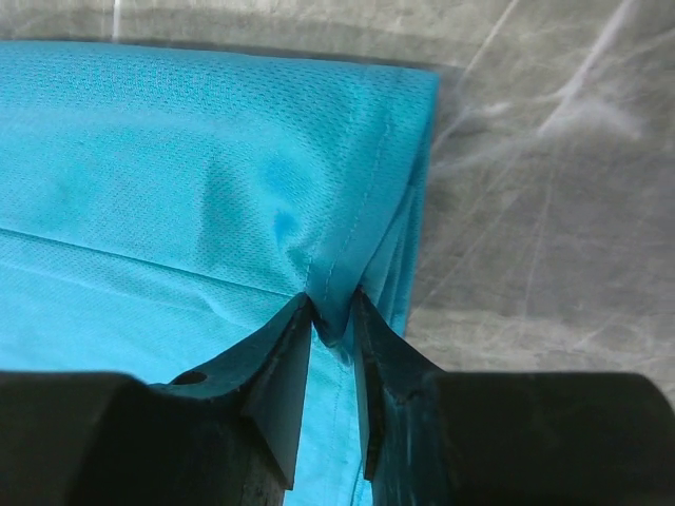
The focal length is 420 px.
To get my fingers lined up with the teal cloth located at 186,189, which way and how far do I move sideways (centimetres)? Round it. Left 5 centimetres
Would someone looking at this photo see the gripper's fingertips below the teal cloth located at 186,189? Yes
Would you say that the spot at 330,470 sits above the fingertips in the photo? No
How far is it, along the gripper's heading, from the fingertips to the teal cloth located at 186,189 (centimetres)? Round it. 3 centimetres
